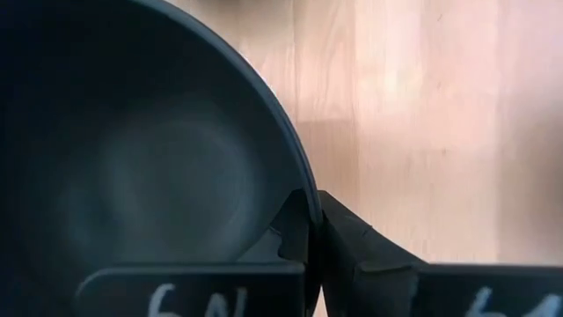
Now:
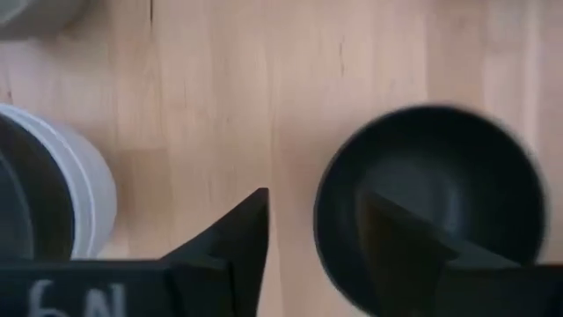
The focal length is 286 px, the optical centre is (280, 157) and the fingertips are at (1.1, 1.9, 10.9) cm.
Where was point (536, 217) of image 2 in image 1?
out of view
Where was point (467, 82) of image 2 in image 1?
out of view
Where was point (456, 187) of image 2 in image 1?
out of view
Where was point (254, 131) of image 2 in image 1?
[475, 100]
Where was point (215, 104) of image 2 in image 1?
[423, 65]
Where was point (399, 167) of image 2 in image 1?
out of view
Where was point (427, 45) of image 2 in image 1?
out of view
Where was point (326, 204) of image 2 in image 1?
out of view
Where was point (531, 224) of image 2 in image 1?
out of view
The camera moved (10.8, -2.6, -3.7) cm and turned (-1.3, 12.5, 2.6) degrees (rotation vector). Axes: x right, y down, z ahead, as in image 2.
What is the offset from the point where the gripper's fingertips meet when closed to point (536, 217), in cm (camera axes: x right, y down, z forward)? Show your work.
Match in image 1: out of view, so can't triangulate
Depth ≈ 19.2 cm
Right of the camera ≈ 17.5 cm
Down from the camera ≈ 4.0 cm
Offset = (right, down, depth) - fingertips = (17.5, 4.0, 19.2) - (1.1, 1.9, 10.9) = (16.4, 2.1, 8.3) cm
Between the fingers? no
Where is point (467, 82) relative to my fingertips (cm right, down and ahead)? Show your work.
Match in image 1: out of view, so can't triangulate
Depth ≈ 25.1 cm
Right of the camera ≈ 16.7 cm
Down from the camera ≈ -6.7 cm
Offset = (right, down, depth) - fingertips = (16.7, -6.7, 25.1) - (1.1, 1.9, 10.9) = (15.6, -8.6, 14.2) cm
Between the fingers? no
